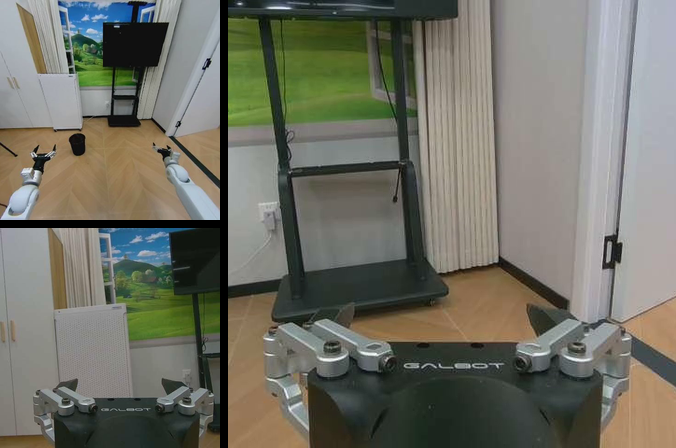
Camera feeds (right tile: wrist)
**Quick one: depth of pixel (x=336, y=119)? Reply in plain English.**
1.6 meters from the camera.

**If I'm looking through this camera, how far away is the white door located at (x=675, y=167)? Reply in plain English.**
Approximately 1.4 meters.

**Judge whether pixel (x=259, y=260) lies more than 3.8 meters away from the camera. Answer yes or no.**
no

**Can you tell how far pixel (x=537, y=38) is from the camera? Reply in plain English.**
1.4 meters.

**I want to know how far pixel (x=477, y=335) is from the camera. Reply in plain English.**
About 1.3 meters.

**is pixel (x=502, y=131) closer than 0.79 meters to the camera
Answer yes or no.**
no

